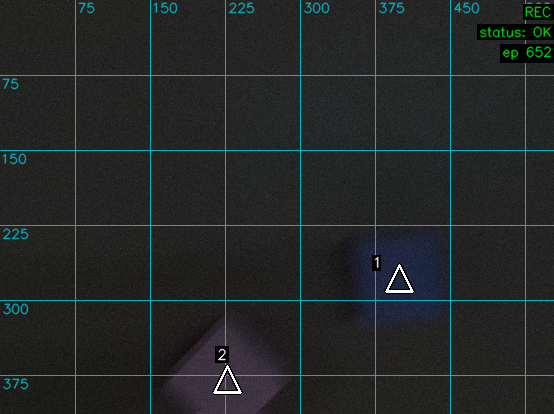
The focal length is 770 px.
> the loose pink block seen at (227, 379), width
about 2.6 inches
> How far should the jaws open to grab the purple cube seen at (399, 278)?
about 2.6 inches
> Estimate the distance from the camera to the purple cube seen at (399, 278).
about 21.4 inches
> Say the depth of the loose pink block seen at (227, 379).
about 21.5 inches
